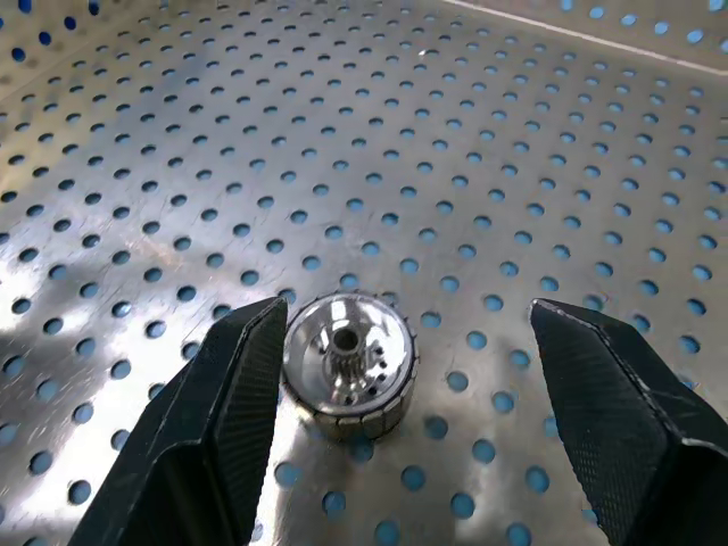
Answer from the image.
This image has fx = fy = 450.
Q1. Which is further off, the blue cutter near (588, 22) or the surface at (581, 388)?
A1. I can't answer that: there isn't a blue cutter in the photo.

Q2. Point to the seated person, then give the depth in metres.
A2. There isn't a seated person in this view.

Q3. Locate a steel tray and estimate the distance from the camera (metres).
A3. (478, 147), 0.18 metres

